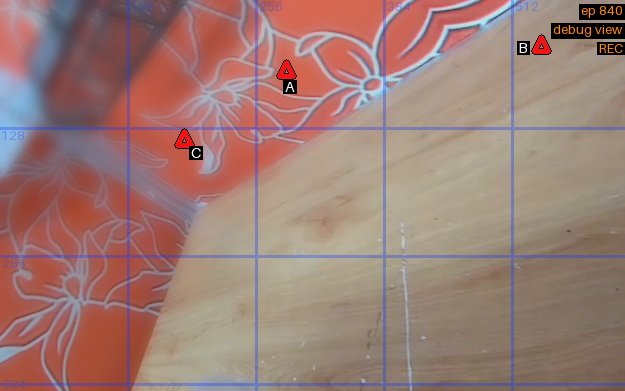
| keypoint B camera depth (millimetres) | 439 |
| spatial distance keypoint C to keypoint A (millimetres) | 262 |
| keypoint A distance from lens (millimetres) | 637 |
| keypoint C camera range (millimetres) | 797 |
